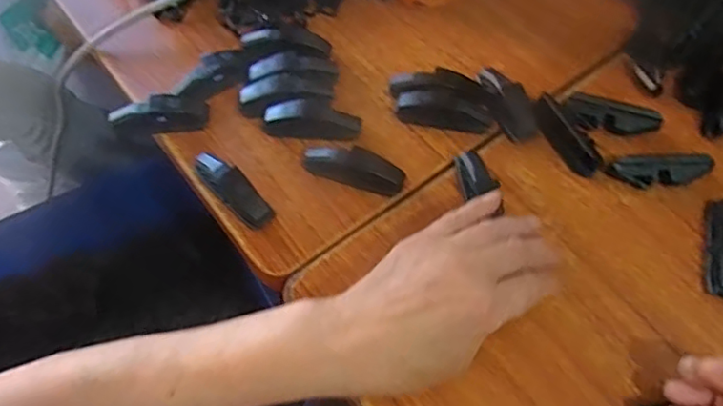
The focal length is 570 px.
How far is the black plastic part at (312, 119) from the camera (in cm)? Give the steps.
Edge pixels: (262, 117), (361, 121)
True size ≈ 7.4 cm
Apparent size = √((361 - 262)² + (121 - 117)²) = 99 px
Depth = focal length × true size / apparent size = 570 × 7.4 / 99 = 42.6 cm
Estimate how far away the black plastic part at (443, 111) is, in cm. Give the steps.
Edge pixels: (395, 104), (492, 119)
True size ≈ 7.5 cm
Apparent size = √((492 - 395)² + (119 - 104)²) = 98 px
Depth = focal length × true size / apparent size = 570 × 7.5 / 98 = 43.6 cm
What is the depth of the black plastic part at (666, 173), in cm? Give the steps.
Edge pixels: (604, 171), (712, 169)
True size ≈ 7.7 cm
Apparent size = √((712 - 604)² + (171 - 169)²) = 108 px
Depth = focal length × true size / apparent size = 570 × 7.7 / 108 = 40.6 cm
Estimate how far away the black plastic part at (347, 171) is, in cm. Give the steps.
Edge pixels: (305, 150), (404, 182)
True size ≈ 7.5 cm
Apparent size = √((404 - 305)² + (182 - 150)²) = 104 px
Depth = focal length × true size / apparent size = 570 × 7.5 / 104 = 41.1 cm
